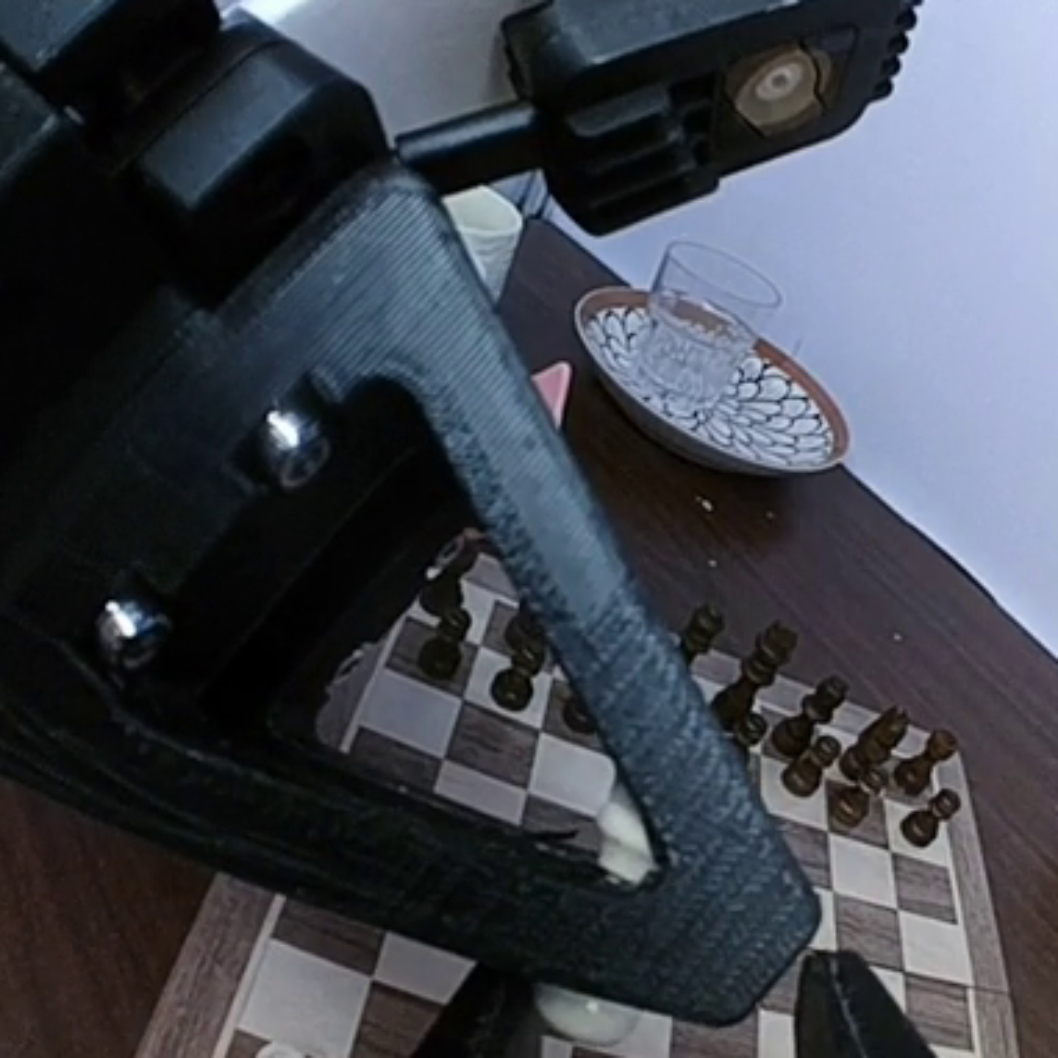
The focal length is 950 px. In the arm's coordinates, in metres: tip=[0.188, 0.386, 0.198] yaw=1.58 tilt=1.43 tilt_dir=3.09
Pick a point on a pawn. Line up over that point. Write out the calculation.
Pawn: pixel (440, 656)
Where the gripper would land: (670, 999)
Offset right in the picture ~ -0.021 m
Offset up in the picture ~ 0.199 m
Picture right, in the arm's axes = (cos(yaw), sin(yaw)) = (cos(1.58), sin(1.58)) = (-0.009, 1.000)
Picture up, in the arm's axes = (-sin(yaw), cos(yaw)) = (-1.000, -0.009)
Move = offset right * picture right + offset up * picture up = -0.021 * (-0.009, 1.000) + 0.199 * (-1.000, -0.009) = (-0.199, -0.023) m
Target = tip + move = (0.188, 0.386) + (-0.199, -0.023) = (-0.011, 0.363) m
Distance to move = sqrt((-0.199)**2 + (-0.023)**2) = 0.200 m
Lined up before moving (within 0.02 m)? 0.200 >= 0.02, so no
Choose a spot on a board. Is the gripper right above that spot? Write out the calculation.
Board: pixel (273, 967)
Where the gripper would land: (670, 999)
Offset right in the picture ~ -0.045 m
Offset up in the picture ~ 0.068 m
Picture right, in the arm's axes = (cos(yaw), sin(yaw)) = (cos(1.58), sin(1.58)) = (-0.009, 1.000)
Picture up, in the arm's axes = (-sin(yaw), cos(yaw)) = (-1.000, -0.009)
Move = offset right * picture right + offset up * picture up = -0.045 * (-0.009, 1.000) + 0.068 * (-1.000, -0.009) = (-0.068, -0.046) m
Target = tip + move = (0.188, 0.386) + (-0.068, -0.046) = (0.120, 0.340) m
Distance to move = sqrt((-0.068)**2 + (-0.046)**2) = 0.082 m
Lined up (within 0.02 m)? 0.082 >= 0.02, so no
